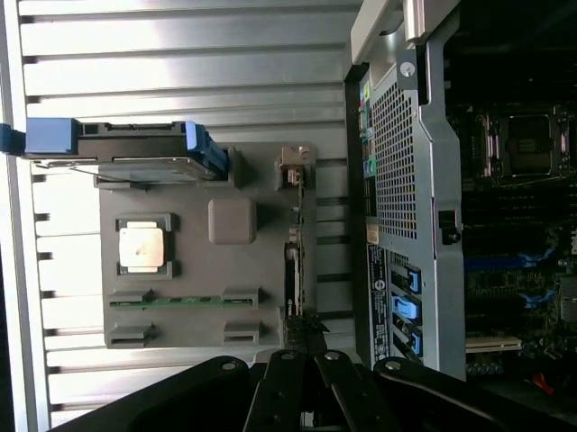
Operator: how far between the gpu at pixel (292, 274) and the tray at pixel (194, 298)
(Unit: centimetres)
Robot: 12 cm
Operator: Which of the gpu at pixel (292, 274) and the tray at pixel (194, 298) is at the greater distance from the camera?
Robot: The tray
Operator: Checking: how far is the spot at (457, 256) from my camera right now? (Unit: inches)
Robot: 8 in
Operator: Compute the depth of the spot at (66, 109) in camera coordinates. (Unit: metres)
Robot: 0.36 m
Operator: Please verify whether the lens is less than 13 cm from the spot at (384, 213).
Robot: No
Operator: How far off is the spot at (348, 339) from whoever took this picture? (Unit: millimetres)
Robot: 369 mm
